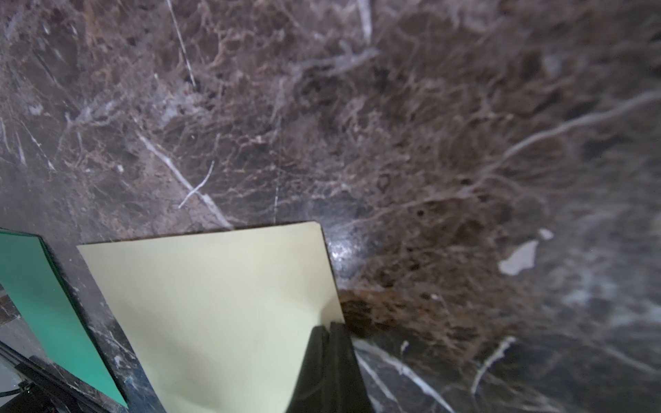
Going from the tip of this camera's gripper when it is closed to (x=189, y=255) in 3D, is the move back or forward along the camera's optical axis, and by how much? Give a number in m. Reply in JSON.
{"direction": "forward", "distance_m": 0.024}

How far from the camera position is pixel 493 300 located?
0.069m

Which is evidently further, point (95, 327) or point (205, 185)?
point (95, 327)

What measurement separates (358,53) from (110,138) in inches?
4.97

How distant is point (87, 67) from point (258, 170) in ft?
0.313

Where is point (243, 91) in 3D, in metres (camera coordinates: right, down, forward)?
(-0.029, -0.036, 0.078)

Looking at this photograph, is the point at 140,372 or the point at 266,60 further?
the point at 140,372

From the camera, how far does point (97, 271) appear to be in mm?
168

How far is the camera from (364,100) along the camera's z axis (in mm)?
65

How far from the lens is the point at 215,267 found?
11.4 cm

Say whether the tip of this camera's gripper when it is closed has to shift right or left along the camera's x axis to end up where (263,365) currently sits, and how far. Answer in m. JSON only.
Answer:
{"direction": "left", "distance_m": 0.036}

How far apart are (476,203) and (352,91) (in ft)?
0.146

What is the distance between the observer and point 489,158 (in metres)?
0.058

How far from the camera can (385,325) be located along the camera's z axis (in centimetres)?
8.7

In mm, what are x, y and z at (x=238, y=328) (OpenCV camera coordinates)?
(-48, 62, 124)

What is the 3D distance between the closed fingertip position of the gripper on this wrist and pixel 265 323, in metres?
0.037

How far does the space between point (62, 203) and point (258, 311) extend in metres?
0.159

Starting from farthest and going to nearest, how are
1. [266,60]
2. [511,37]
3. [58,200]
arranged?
[58,200] → [266,60] → [511,37]

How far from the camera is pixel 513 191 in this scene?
0.192 feet

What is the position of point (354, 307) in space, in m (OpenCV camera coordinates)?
(0.010, 0.037, 0.089)

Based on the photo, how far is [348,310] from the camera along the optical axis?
0.299 feet

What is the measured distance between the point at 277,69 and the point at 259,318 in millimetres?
103

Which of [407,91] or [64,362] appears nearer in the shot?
[407,91]

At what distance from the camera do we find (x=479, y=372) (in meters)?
0.078

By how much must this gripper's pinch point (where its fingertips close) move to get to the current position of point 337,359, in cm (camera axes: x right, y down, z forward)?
(0.2, -0.5, -2.2)

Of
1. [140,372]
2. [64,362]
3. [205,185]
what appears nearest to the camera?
[205,185]

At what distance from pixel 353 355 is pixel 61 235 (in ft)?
0.759
